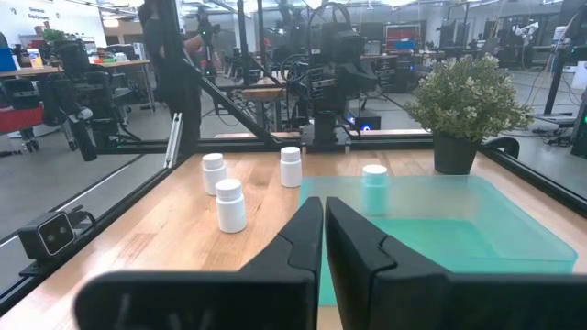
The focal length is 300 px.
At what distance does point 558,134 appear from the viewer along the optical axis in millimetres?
3469

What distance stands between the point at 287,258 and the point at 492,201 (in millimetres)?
406

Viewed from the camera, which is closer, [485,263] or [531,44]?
[485,263]

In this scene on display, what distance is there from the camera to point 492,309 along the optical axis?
0.117 feet

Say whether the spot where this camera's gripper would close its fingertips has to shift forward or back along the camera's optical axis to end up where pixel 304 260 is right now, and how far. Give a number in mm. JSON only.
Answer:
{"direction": "back", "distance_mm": 47}

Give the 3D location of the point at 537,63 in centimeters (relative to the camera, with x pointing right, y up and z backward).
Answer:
(313.8, 131.3, -381.7)

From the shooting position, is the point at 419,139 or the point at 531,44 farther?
the point at 531,44

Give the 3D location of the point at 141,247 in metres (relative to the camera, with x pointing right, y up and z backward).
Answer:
(-0.205, -0.112, -0.404)

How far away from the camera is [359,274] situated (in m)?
0.069

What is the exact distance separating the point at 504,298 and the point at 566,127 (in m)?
4.661

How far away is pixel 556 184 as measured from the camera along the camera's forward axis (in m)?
0.488

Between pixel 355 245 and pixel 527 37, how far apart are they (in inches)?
197.85

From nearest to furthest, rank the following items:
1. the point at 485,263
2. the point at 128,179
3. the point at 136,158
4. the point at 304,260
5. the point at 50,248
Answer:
the point at 304,260, the point at 485,263, the point at 50,248, the point at 128,179, the point at 136,158

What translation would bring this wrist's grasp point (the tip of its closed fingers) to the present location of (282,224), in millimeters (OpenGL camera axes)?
(-27, -69, -339)

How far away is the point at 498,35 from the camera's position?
3.818m

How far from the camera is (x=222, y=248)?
1.294 ft

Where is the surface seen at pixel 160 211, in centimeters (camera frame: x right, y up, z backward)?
(-22.2, -7.7, -50.2)

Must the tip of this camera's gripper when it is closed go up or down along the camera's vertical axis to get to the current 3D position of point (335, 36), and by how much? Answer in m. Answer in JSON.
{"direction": "up", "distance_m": 0.271}

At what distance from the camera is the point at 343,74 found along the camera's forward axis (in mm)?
550

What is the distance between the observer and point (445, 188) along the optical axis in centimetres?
42.3

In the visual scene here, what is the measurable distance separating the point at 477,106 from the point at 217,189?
0.433 metres

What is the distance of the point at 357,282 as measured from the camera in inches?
2.80

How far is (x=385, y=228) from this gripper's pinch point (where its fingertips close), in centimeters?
34.3

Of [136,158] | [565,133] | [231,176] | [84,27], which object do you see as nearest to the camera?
[231,176]

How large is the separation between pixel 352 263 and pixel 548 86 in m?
4.858

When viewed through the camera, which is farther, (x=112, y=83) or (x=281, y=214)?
(x=112, y=83)

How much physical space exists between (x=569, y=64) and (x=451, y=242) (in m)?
4.528
